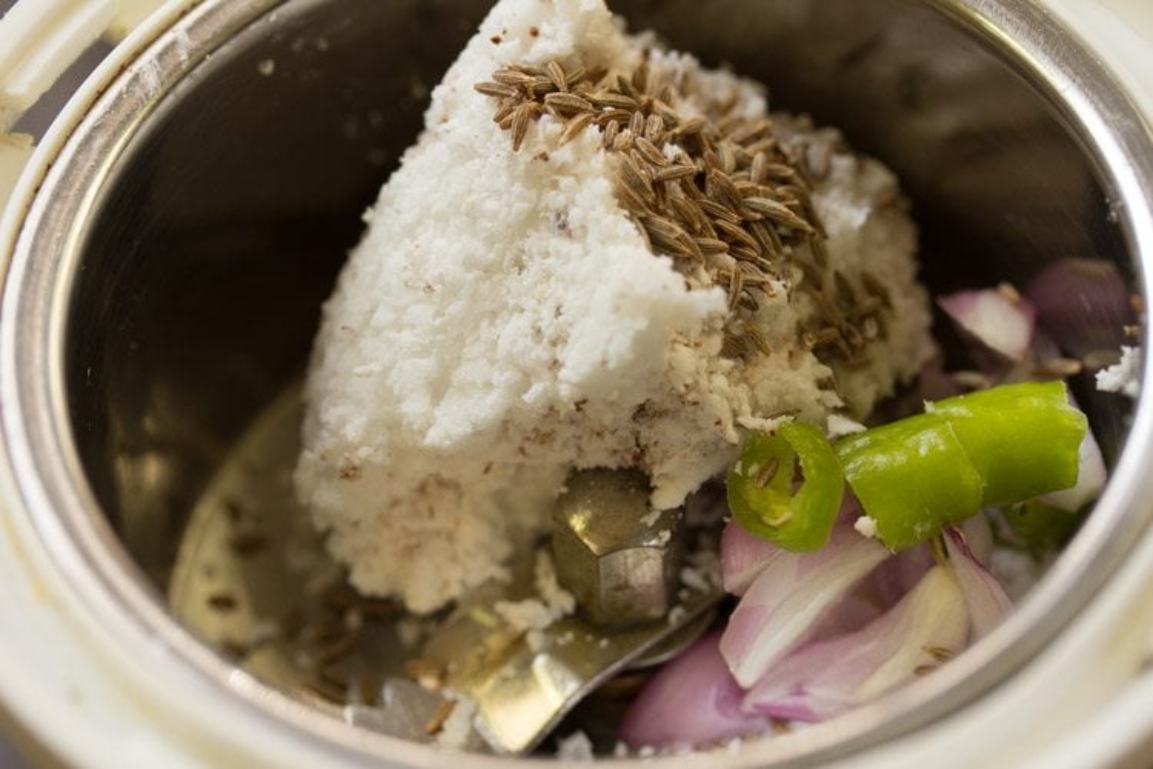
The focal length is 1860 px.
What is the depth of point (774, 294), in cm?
16.0
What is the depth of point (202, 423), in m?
0.192
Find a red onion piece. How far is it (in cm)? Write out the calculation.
Pixel: (867, 655)
Endpoints: (749, 711), (964, 603)
Size in pixels = √((964 − 749)² + (711 − 603)²) = 241 px
Physical size ≈ 2.1 cm
Depth = focal length × physical size ÷ size in pixels = 1860 × 2.1 ÷ 241 = 16.2 cm
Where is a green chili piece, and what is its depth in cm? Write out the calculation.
Pixel: (1018, 437)
Endpoints: (926, 405), (1076, 459)
Size in pixels = √((1076 − 926)² + (459 − 405)²) = 159 px
Physical size ≈ 1.4 cm
Depth = focal length × physical size ÷ size in pixels = 1860 × 1.4 ÷ 159 = 16.4 cm
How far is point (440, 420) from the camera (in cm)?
16.2
